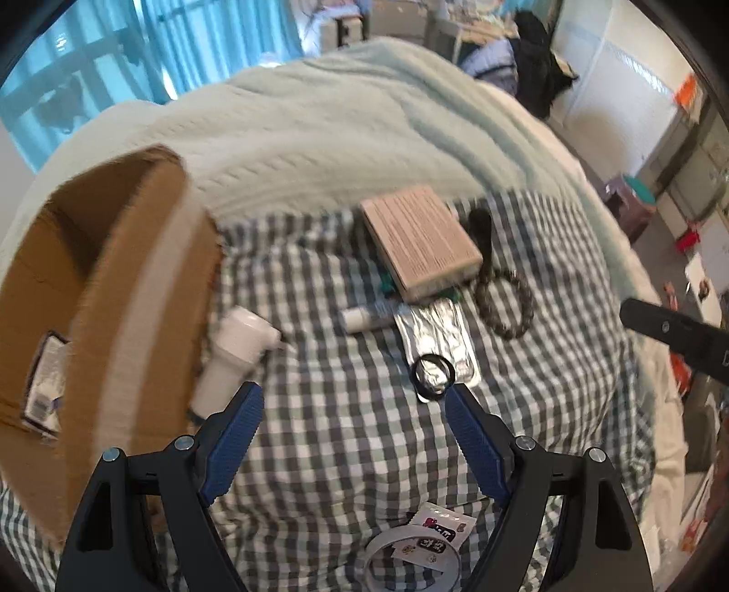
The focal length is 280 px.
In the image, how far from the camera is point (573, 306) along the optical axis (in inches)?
9.99

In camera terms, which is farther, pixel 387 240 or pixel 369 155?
pixel 369 155

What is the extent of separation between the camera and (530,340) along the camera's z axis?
24.8 centimetres

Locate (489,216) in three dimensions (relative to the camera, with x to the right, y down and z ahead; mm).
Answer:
(139, -99, 255)

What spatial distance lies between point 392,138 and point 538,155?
27.1 centimetres

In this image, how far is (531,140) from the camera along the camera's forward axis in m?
0.378

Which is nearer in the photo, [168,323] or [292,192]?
[168,323]

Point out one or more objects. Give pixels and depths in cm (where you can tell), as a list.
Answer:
- tan flat box (419, 242): 22.5 cm
- bead bracelet (506, 305)
- small tube (365, 317): 24.7 cm
- foil blister pack (438, 337): 24.0 cm
- sticker sheet (410, 551)
- black hair ring (433, 378)

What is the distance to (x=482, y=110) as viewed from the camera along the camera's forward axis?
348mm

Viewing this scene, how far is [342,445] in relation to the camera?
194mm

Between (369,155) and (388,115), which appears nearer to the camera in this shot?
(369,155)

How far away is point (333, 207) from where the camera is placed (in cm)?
28.3

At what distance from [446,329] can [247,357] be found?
172mm

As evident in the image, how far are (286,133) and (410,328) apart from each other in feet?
1.094

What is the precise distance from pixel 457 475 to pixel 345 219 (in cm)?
26.0

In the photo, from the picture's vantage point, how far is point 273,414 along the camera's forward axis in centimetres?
20.0

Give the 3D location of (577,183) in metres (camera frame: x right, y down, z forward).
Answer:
(0.417, -0.241, 0.361)

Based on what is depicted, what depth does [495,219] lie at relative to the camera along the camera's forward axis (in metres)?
0.286
